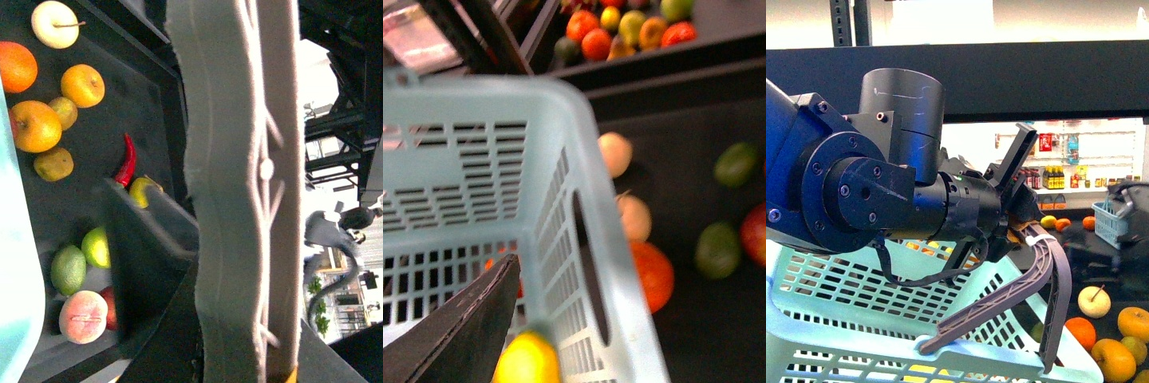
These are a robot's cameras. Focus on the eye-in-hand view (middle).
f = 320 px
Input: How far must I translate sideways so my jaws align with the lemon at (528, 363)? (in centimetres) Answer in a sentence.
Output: Lining my fingers up with the lemon at (528, 363) takes a sideways move of 9.2 cm left.
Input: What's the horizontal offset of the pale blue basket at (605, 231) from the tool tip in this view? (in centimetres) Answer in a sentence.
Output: The lateral shift required before the jaws line up with the pale blue basket at (605, 231) is 1.7 cm left.
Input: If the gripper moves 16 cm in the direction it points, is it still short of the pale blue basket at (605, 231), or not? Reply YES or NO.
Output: NO
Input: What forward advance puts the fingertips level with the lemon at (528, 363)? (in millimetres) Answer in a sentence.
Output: Along where the gripper points, the separation between its tips and the lemon at (528, 363) is 97 mm.
